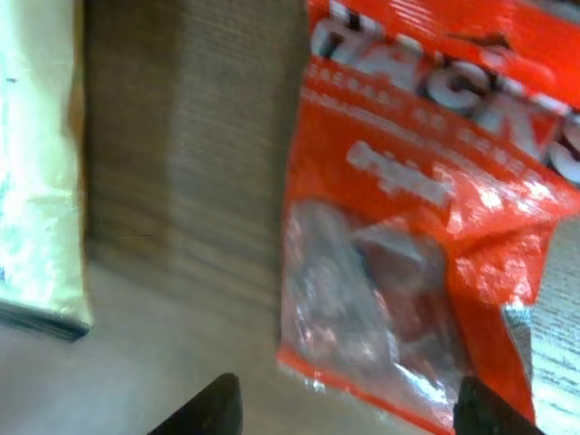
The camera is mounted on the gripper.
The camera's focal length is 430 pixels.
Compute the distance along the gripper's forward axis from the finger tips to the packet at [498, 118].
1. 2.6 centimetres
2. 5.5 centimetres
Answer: 2
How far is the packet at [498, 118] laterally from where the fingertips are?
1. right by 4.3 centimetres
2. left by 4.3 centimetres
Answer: 1
